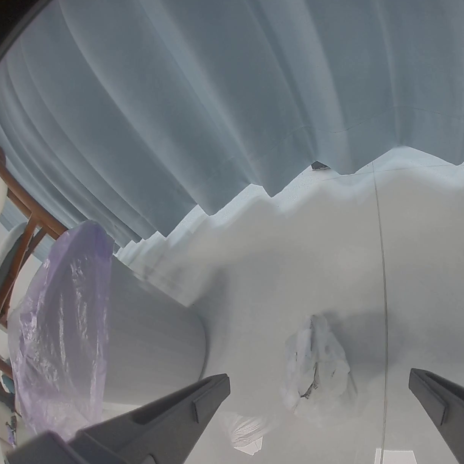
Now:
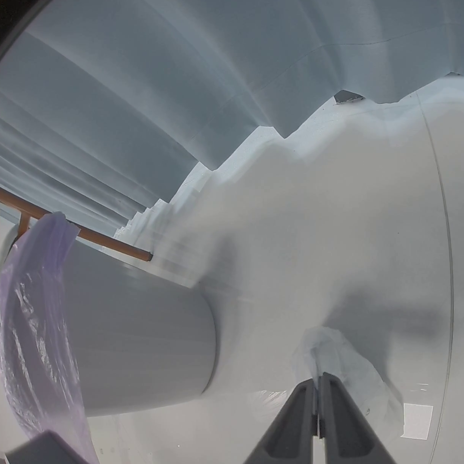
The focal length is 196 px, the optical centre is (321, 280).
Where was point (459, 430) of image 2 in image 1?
[403, 404]
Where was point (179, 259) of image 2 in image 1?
[174, 285]
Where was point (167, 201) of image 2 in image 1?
[165, 235]
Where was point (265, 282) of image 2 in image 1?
[251, 304]
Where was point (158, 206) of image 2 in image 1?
[153, 239]
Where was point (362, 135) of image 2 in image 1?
[329, 197]
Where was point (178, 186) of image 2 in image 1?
[176, 224]
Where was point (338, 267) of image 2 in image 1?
[306, 291]
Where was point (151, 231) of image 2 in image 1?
[142, 262]
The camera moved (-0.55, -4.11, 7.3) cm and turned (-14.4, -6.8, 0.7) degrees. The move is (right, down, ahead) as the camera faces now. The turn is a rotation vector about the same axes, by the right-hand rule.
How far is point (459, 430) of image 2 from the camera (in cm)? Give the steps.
In image 1: (403, 404)
Lens distortion: too large to triangulate
Depth ≈ 11.4 cm
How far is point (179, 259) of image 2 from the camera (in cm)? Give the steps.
In image 1: (174, 285)
Lens distortion: too large to triangulate
Depth ≈ 35.7 cm
